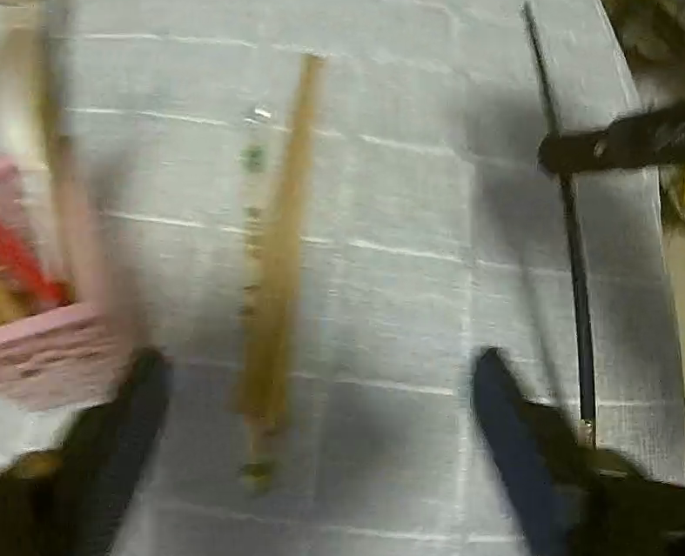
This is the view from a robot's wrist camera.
**Question:** please estimate depth for the spot at pixel (x=443, y=50)
**Answer:** 35.3 centimetres

**Question:** Tell me the distance between the camera and the spot at pixel (x=530, y=341).
**Answer:** 27.0 centimetres

**Question:** what is distance between the spot at pixel (x=457, y=142) and the spot at pixel (x=524, y=182)
**Answer:** 4.9 centimetres

**Question:** hey which is further back, the spot at pixel (x=524, y=182) or the spot at pixel (x=50, y=208)
**Answer:** The spot at pixel (x=524, y=182)

**Question:** What distance is the spot at pixel (x=457, y=142) from the camera at?
**Answer:** 31.9 centimetres

**Question:** Taking the spot at pixel (x=43, y=270) as the reference, how far behind it is the spot at pixel (x=537, y=276) in depth?
**Answer:** 8.8 centimetres

